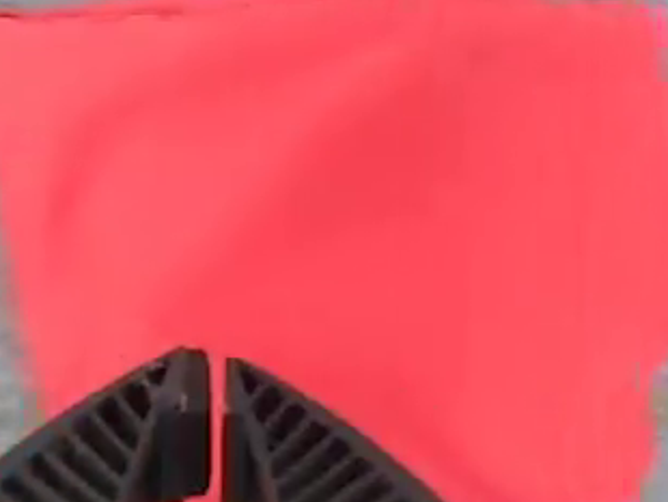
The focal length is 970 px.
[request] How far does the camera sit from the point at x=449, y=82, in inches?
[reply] 9.8
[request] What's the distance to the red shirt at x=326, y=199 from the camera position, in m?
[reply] 0.241
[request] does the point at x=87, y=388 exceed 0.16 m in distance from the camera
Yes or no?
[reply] yes
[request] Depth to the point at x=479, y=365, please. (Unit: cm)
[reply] 25.5
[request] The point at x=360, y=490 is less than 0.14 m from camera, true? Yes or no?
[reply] yes
